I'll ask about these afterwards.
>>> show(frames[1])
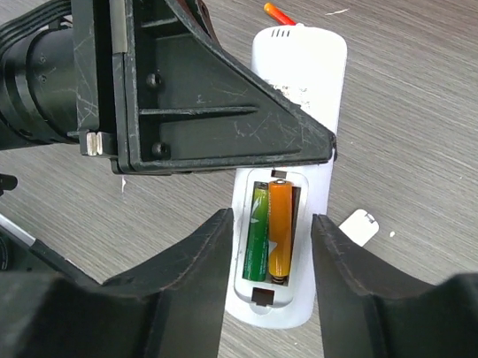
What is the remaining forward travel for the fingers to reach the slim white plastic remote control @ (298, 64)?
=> 53 mm
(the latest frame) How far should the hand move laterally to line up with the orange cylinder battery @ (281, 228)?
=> 4 mm right
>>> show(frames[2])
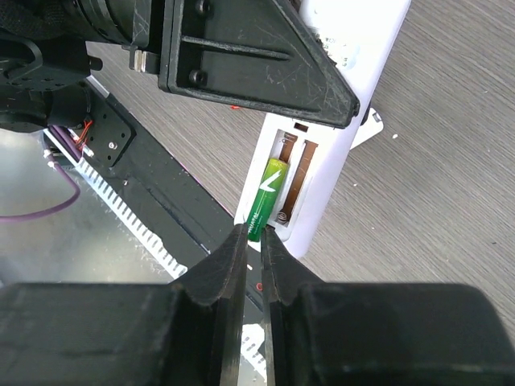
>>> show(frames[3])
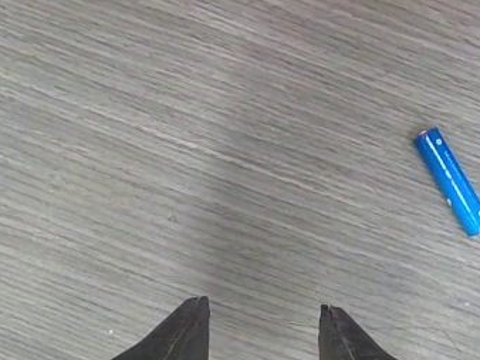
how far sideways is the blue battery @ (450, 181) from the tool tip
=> 69 mm right
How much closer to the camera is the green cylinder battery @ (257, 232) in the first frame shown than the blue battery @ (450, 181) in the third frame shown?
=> 54 mm
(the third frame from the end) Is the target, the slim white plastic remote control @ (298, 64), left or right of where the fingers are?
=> right
